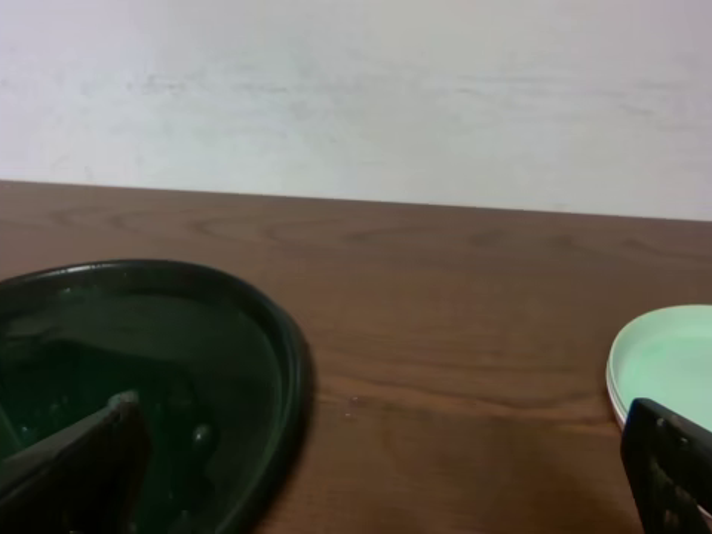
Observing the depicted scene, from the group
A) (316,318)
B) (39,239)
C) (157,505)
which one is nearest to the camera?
(157,505)

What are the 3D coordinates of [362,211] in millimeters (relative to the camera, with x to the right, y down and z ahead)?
(9, -72, 626)

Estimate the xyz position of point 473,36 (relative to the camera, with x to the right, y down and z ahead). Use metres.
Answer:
(0.129, -0.252, 0.518)

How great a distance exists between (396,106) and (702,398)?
42.6cm

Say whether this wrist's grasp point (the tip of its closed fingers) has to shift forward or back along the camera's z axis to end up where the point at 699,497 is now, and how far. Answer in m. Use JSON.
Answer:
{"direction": "back", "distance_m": 0.023}

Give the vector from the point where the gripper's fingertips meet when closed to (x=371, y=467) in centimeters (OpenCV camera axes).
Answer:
(0.6, 8.6, 19.3)

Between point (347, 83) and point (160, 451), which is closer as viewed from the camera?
point (160, 451)

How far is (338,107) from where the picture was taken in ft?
1.93

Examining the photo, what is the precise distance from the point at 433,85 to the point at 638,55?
0.22m

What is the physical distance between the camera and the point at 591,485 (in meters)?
0.27

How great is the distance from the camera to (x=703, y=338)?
14.15 inches

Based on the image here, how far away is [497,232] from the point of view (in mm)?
559

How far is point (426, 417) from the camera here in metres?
0.32

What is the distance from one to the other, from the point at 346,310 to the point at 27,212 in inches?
19.77

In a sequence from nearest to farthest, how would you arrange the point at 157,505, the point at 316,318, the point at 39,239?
the point at 157,505
the point at 316,318
the point at 39,239

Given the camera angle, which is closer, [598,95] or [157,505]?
[157,505]

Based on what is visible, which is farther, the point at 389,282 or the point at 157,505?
the point at 389,282

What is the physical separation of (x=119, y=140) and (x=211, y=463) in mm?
538

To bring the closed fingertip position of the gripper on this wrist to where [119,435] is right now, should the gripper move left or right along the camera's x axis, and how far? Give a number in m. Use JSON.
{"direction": "left", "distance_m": 0.046}

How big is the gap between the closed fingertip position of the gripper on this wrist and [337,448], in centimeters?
22.2

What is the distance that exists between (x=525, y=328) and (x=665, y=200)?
31.3 cm

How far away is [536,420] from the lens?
0.31 m

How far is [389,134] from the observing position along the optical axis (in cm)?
59.4

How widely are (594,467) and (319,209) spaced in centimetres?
44.4

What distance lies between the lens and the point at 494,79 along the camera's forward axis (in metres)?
0.54

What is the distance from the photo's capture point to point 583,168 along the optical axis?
56.4 cm

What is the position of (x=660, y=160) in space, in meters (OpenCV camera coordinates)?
(0.355, -0.124, 0.541)
